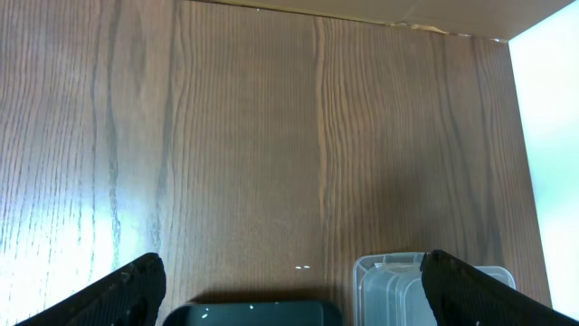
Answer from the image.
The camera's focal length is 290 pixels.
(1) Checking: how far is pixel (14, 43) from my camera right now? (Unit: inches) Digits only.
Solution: 13.3
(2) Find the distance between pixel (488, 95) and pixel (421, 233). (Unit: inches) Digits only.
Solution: 10.2
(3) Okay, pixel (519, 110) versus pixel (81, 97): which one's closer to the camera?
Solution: pixel (81, 97)
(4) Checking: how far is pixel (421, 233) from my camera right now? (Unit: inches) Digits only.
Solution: 15.9
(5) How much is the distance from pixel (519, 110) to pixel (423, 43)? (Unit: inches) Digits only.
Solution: 7.8
